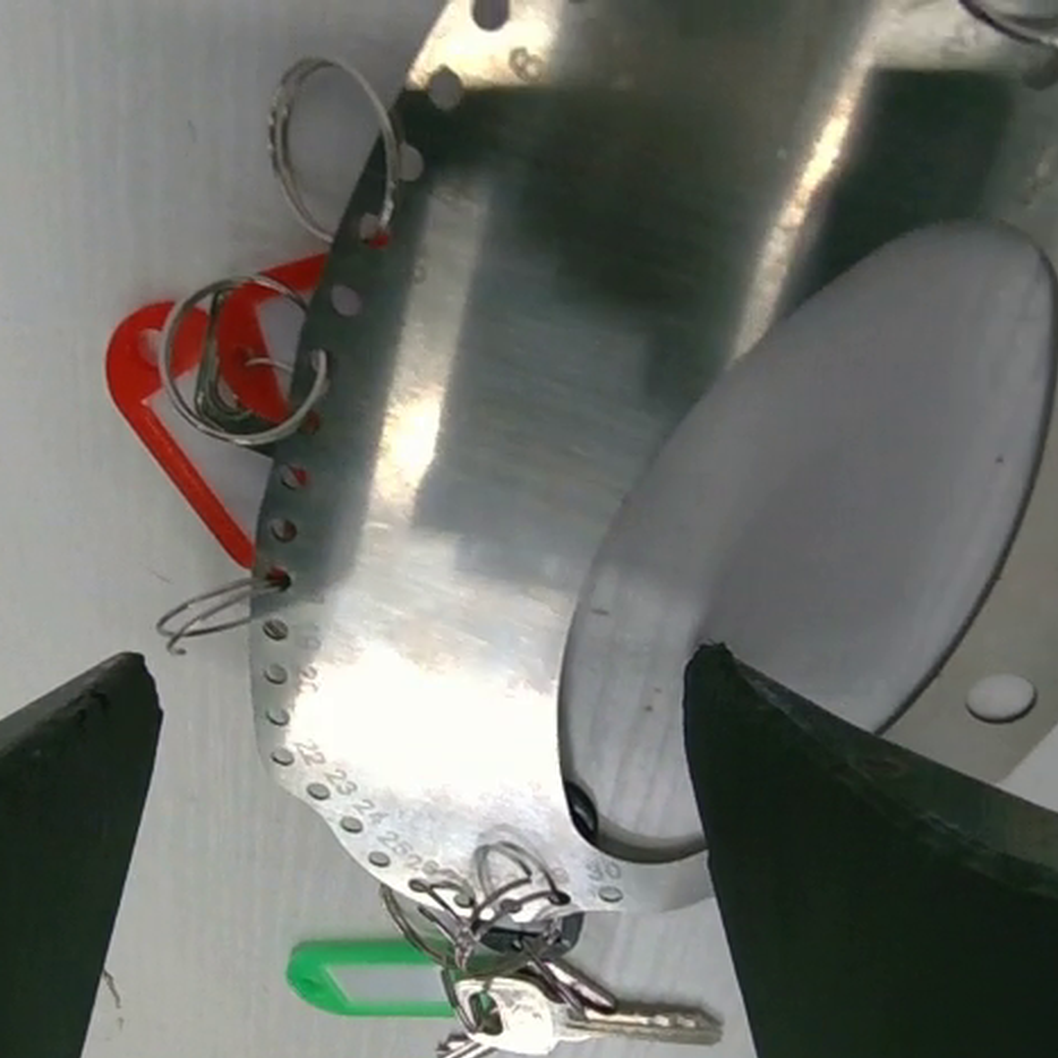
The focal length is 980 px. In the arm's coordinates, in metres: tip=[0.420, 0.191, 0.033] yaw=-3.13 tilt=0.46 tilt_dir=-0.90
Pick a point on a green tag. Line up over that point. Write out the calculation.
Green tag: at (372, 977)
Spot straight below the gripper: (437, 630)
Offset right in the image ≈ -0.016 m
Offset up in the image ≈ -0.098 m
Image right, in the arm's axes = (cos(yaw), sin(yaw)) = (cos(-3.13), sin(-3.13)) = (-1.000, -0.012)
Image up, in the arm's axes = (-sin(yaw), cos(yaw)) = (0.012, -1.000)
Move = offset right * image right + offset up * image up = -0.016 * (-1.000, -0.012) + (-0.098) * (0.012, -1.000) = (0.015, 0.098) m
New position = tip + move = (0.420, 0.191) + (0.015, 0.098) = (0.435, 0.289) m
Length of the move = sqrt(0.015^2 + 0.098^2) = 0.099 m
Lined up already (within 0.02 m)? 0.099 >= 0.02, so no
